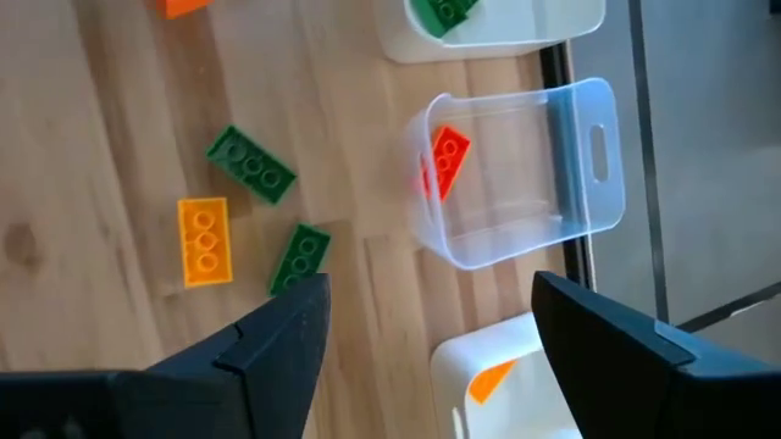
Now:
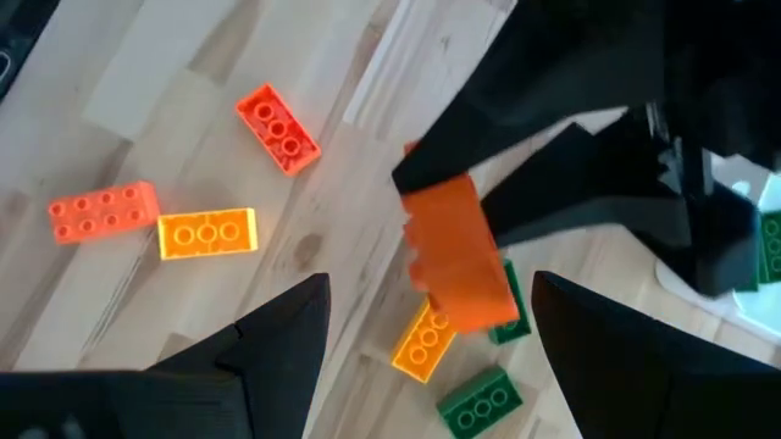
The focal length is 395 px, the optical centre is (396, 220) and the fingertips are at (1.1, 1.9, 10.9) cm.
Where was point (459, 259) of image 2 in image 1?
out of view
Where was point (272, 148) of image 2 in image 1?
out of view
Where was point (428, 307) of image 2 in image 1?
[184, 216]
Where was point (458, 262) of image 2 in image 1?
out of view
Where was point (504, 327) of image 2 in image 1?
[267, 186]
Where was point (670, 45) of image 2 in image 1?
out of view
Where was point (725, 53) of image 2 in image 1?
out of view
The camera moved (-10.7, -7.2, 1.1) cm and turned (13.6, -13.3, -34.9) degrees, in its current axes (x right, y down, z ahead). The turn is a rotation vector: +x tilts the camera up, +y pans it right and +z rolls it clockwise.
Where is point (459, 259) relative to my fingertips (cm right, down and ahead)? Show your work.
Match in image 1: out of view, so can't triangulate
Depth ≈ 11.3 cm
Right of the camera = (x - centre x) * depth / focal length = (459 - 396) * 11.3 / 395 = 1.8 cm
Down from the camera = (y - centre y) * depth / focal length = (259 - 220) * 11.3 / 395 = 1.1 cm
From the fingertips = (right, down, depth) - fingertips = (1.8, 1.1, 11.3) - (1.1, 1.9, 10.9) = (0.7, -0.8, 0.4) cm
Between the fingers? maybe
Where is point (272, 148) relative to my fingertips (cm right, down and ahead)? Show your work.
Match in image 1: out of view, so can't triangulate
Depth ≈ 30.2 cm
Right of the camera = (x - centre x) * depth / focal length = (272 - 396) * 30.2 / 395 = -9.5 cm
Down from the camera = (y - centre y) * depth / focal length = (148 - 220) * 30.2 / 395 = -5.5 cm
From the fingertips = (right, down, depth) - fingertips = (-9.5, -5.5, 30.2) - (1.1, 1.9, 10.9) = (-10.6, -7.4, 19.3) cm
Between the fingers? no
